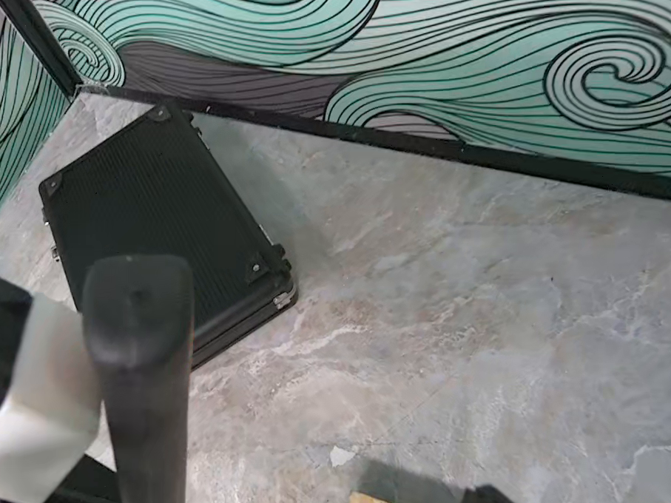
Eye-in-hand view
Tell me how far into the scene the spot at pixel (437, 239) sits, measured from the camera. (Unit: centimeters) Around 54.6 centimeters
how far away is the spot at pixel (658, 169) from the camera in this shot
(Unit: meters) Around 0.575 meters
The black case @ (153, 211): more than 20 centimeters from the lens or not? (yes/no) Yes
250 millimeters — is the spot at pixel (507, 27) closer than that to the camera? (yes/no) No
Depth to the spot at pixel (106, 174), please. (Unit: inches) Around 22.0 inches
